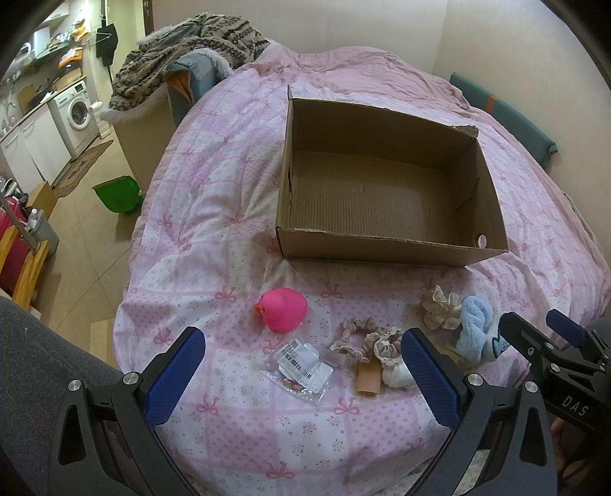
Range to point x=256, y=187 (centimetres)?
Somewhere near 34.9 cm.
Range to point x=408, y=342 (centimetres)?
Somewhere near 9.9 cm.
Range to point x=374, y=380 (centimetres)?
Somewhere near 19.4 cm.
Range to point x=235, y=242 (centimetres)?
Somewhere near 28.0 cm.
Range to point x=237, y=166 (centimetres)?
Somewhere near 36.4 cm.
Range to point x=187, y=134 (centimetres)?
Somewhere near 35.7 cm.
